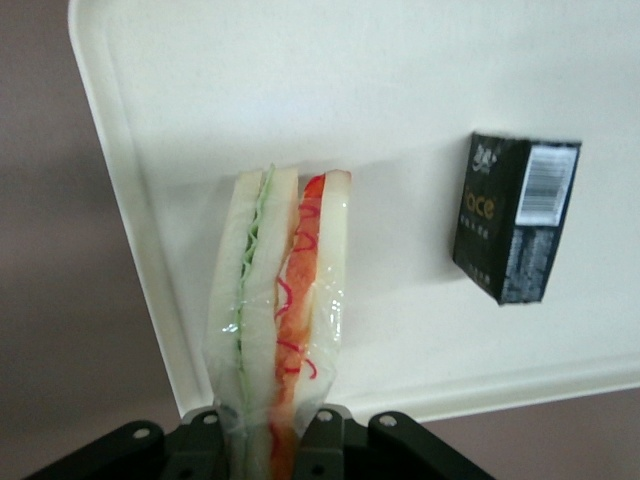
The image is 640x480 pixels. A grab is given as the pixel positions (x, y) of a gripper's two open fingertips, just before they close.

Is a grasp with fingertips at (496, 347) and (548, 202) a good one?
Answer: No

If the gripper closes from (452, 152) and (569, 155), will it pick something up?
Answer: Yes

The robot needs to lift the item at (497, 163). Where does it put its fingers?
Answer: [[478, 291], [525, 124]]

